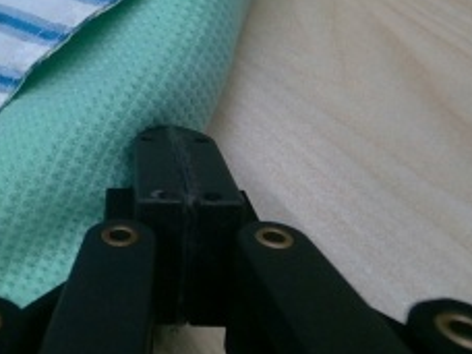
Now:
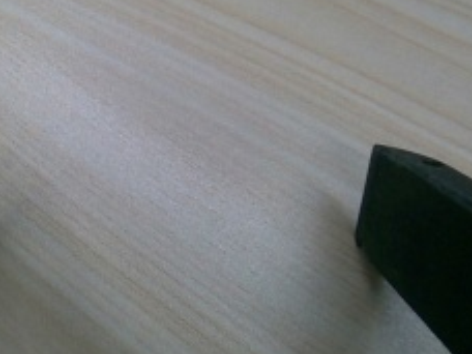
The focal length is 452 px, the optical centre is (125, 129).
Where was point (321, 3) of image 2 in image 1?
out of view
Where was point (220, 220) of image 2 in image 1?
out of view
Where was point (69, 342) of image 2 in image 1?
out of view
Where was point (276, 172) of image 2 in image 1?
out of view
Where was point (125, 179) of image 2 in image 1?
out of view
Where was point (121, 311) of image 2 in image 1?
out of view
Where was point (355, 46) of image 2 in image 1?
out of view
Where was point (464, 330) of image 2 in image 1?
on the gripper
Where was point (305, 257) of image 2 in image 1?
out of view
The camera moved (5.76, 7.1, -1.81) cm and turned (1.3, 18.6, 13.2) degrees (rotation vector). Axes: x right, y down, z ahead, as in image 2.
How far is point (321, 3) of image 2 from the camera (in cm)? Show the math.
In image 1: out of view, so can't triangulate
Depth ≈ 13.4 cm
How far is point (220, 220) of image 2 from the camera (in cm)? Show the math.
In image 1: out of view, so can't triangulate
Depth ≈ 10.3 cm
